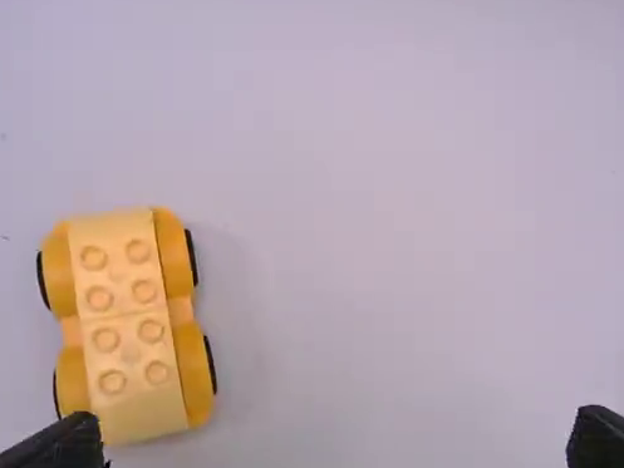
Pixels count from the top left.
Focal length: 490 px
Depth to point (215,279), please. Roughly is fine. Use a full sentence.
The range from the camera to point (215,279) is 24 cm.

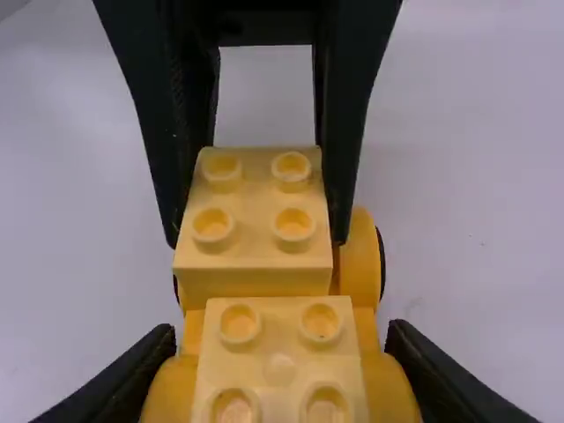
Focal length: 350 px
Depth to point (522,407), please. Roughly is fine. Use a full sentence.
The range from the camera to point (522,407) is 10 cm.

